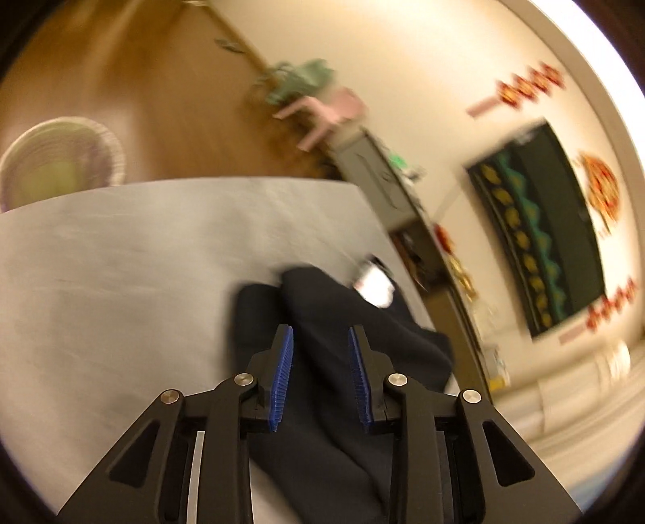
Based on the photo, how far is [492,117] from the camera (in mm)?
1287

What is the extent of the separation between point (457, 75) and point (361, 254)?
202.6cm

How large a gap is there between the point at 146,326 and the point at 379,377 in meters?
0.140

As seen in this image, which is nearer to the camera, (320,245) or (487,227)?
(320,245)

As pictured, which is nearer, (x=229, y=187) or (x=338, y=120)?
(x=229, y=187)

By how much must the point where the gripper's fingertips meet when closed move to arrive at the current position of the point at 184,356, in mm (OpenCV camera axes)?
(-88, 24, 11)

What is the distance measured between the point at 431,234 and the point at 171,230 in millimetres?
1581

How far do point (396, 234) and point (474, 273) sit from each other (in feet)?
2.415

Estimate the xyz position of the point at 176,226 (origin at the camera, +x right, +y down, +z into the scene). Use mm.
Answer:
(-109, -32, 171)

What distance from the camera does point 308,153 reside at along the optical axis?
1.761m

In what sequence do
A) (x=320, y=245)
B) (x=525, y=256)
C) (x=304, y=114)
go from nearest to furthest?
(x=320, y=245) → (x=525, y=256) → (x=304, y=114)

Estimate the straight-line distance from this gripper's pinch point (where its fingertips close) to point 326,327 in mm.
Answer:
92

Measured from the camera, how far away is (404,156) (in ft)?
5.620

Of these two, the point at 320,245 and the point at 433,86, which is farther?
the point at 433,86

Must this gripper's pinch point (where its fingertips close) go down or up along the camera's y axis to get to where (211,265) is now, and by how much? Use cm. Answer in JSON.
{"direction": "up", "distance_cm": 3.7}

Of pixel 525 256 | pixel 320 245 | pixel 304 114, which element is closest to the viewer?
pixel 320 245

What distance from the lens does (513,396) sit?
1.560 metres

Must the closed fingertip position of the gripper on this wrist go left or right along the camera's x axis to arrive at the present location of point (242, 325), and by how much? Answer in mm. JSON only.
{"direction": "left", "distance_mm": 59}

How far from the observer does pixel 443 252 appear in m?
1.537

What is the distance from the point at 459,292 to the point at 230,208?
1661mm

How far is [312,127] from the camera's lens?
1924 millimetres

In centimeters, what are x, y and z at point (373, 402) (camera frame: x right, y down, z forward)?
(1.8, 4.2, 7.0)

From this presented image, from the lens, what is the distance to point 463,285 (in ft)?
5.426

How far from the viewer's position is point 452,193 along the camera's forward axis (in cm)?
162.2

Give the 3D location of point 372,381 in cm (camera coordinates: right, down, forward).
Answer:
(1.9, 3.8, 7.7)

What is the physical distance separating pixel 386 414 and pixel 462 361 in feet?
6.272

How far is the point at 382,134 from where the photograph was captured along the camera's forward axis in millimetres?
1734
